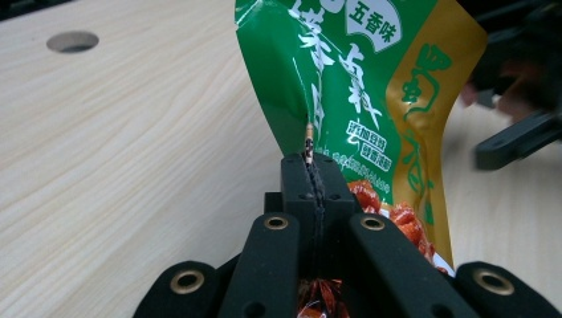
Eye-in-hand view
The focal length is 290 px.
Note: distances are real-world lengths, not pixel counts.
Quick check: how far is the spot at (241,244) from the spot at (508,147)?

About 16.5 cm apart.

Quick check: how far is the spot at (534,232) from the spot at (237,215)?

About 24.2 cm apart.

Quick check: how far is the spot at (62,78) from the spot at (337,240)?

About 31.5 cm apart.

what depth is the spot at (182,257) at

About 18.1 cm.

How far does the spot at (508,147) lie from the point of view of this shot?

15.1 cm from the camera.

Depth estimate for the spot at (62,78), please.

Its depth is about 27.5 cm.

